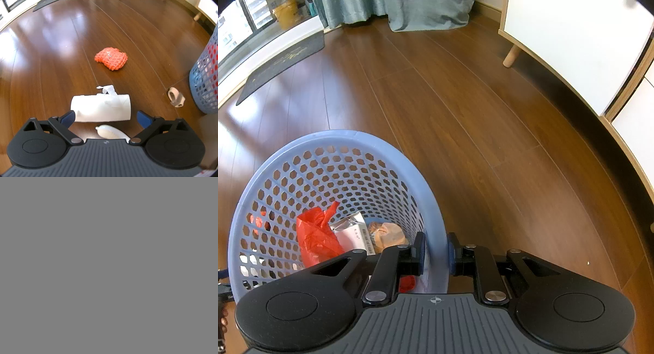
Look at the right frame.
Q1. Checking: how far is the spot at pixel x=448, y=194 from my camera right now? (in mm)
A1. Approximately 335 millimeters

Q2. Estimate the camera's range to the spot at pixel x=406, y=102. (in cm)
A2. Approximately 43.3 centimeters

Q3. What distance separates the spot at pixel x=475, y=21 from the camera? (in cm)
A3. Approximately 66.1 centimeters

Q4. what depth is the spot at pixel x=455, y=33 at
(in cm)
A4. Approximately 59.6 centimeters

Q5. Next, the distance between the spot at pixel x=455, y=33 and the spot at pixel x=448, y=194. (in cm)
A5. Approximately 66.1 centimeters

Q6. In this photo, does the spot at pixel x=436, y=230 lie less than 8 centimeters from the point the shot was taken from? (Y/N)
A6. N

